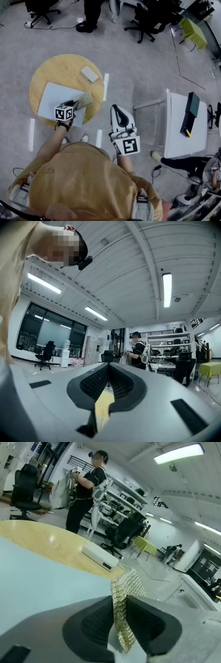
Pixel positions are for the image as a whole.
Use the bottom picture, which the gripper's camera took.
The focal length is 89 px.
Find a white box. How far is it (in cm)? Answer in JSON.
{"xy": [101, 556], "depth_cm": 30.9}
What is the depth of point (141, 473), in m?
2.665
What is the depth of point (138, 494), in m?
2.572
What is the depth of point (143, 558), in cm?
350.8
